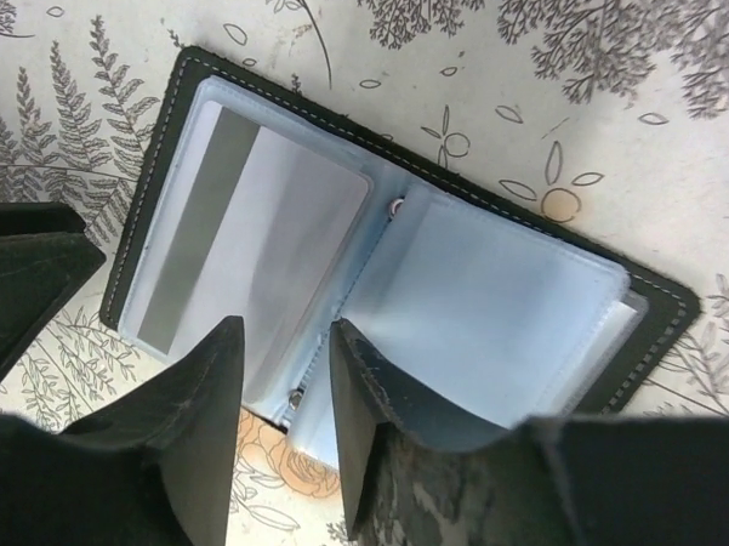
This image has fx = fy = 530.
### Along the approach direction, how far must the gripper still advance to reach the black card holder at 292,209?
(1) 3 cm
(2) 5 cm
(1) 3 cm

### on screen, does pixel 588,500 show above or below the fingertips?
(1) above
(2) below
(2) below

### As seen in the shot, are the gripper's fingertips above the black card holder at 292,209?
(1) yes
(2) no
(2) no

